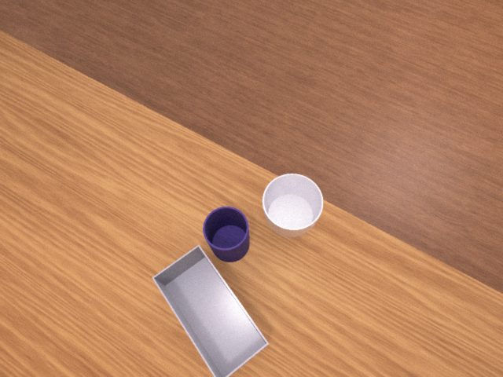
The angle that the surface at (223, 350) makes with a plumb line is 90 degrees.
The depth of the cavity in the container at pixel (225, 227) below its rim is 95 mm.
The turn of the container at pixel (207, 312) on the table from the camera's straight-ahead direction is 32 degrees.
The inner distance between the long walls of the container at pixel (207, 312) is 94 mm.
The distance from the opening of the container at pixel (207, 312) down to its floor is 82 mm.
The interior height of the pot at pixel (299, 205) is 79 mm.
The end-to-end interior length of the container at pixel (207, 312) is 203 mm.
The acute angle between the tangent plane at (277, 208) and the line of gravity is 90 degrees.
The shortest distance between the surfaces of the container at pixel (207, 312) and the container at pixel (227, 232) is 14 mm.
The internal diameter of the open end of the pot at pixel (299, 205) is 110 mm.
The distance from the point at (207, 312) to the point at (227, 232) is 158 mm.
